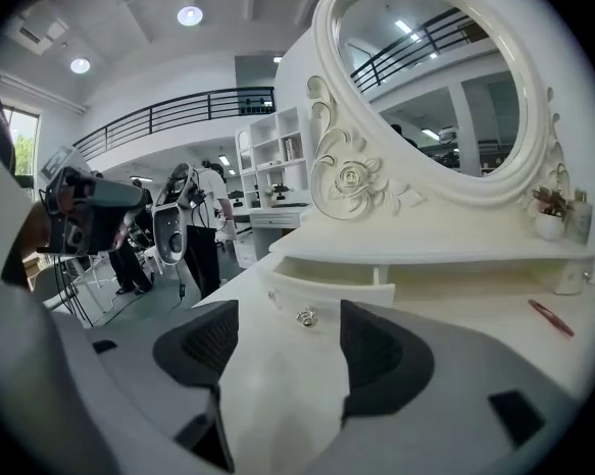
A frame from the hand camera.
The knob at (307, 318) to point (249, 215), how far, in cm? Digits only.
167.8
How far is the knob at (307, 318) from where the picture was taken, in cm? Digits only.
16.6
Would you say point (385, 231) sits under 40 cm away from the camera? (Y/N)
Y
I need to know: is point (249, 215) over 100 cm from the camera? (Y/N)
Y
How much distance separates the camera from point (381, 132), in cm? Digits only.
21.7
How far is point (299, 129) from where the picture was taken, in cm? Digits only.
145.3
